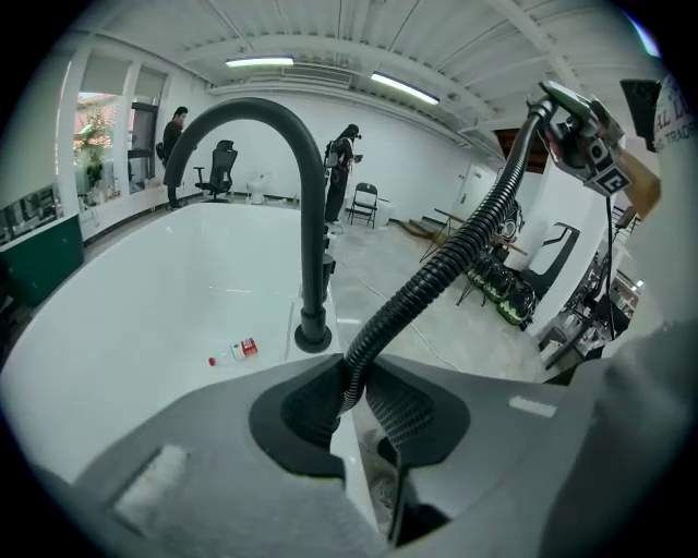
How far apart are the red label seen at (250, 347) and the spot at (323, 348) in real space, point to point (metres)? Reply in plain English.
Straight-line distance, the red label seen at (250, 347) to the spot at (323, 348): 0.50 meters.
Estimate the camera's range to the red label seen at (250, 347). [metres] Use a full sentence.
From the look of it, the red label seen at (250, 347) is 0.53 meters from the camera.
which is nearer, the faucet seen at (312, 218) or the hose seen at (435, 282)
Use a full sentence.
Comparing the faucet seen at (312, 218) with the hose seen at (435, 282), the nearer to the camera is the hose.
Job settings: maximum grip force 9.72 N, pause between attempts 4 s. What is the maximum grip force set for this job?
9.72 N
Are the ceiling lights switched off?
No, the ceiling lights are on.
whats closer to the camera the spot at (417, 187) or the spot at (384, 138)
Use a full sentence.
Looking at the spot at (417, 187) and the spot at (384, 138), what sits nearer the lens is the spot at (384, 138).
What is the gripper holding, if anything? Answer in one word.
Nothing
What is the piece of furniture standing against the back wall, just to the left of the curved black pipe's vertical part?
It is a black office chair.
